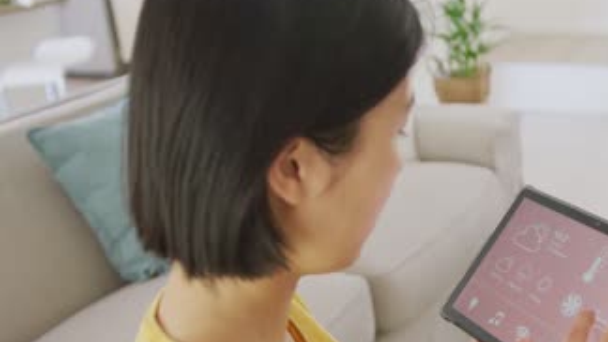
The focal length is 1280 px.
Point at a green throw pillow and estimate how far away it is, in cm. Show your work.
Position in the image: (98, 185)
Edges: (72, 121), (139, 280)
Apparent size = sqrt((139 - 72)**2 + (280 - 121)**2) = 173 px
True size ~ 34.4 cm
Depth = focal length * true size / apparent size = 1280 * 34.4 / 173 = 254.5 cm
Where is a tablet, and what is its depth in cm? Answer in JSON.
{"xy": [563, 279], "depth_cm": 154.7}
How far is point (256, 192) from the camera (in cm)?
115.6
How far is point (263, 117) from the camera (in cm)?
112.7
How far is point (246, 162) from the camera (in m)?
1.140
